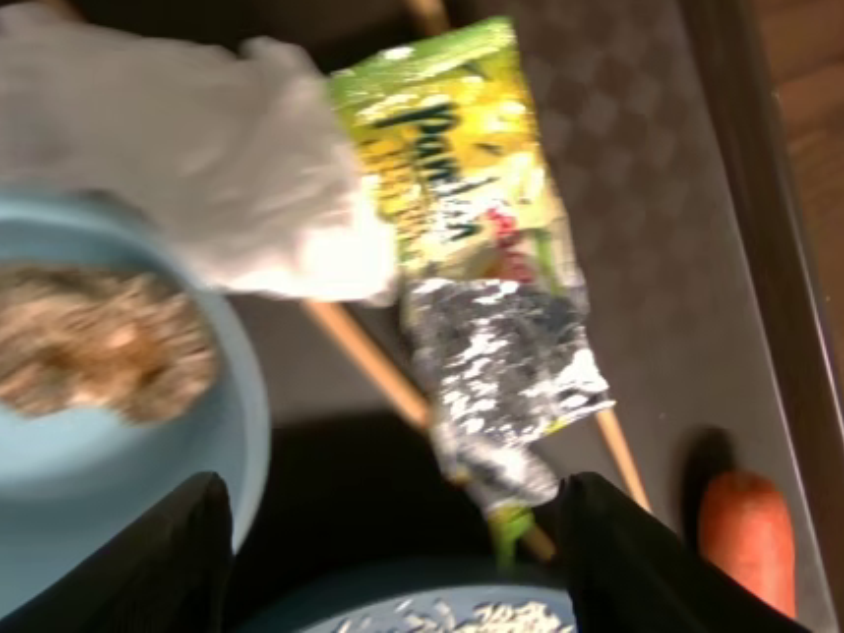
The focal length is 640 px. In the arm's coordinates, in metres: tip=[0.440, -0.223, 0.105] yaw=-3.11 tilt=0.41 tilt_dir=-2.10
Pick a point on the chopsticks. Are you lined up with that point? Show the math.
Chopsticks: at (362, 358)
Where the gripper would land: (317, 350)
Offset right in the image: about 0.014 m
Offset up in the image: about -0.002 m
Image right, in the arm's axes = (cos(yaw), sin(yaw)) = (cos(-3.11), sin(-3.11)) = (-1.000, -0.032)
Image up, in the arm's axes = (-sin(yaw), cos(yaw)) = (0.032, -1.000)
Move = offset right * image right + offset up * image up = 0.014 * (-1.000, -0.032) + (-0.002) * (0.032, -1.000) = (-0.014, 0.002) m
Target = tip + move = (0.440, -0.223) + (-0.014, 0.002) = (0.426, -0.221) m
Length of the move = sqrt((-0.014)^2 + 0.002^2) = 0.014 m
Lined up (within 0.02 m)? 0.014 < 0.02, so yes
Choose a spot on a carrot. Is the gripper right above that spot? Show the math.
Carrot: at (746, 539)
Where the gripper would land: (317, 350)
Offset right in the image: about 0.143 m
Offset up in the image: about -0.068 m
Image right, in the arm's axes = (cos(yaw), sin(yaw)) = (cos(-3.11), sin(-3.11)) = (-1.000, -0.032)
Image up, in the arm's axes = (-sin(yaw), cos(yaw)) = (0.032, -1.000)
Move = offset right * image right + offset up * image up = 0.143 * (-1.000, -0.032) + (-0.068) * (0.032, -1.000) = (-0.145, 0.063) m
Target = tip + move = (0.440, -0.223) + (-0.145, 0.063) = (0.295, -0.160) m
Length of the move = sqrt((-0.145)^2 + 0.063^2) = 0.158 m
Lined up (within 0.02 m)? 0.158 >= 0.02, so no
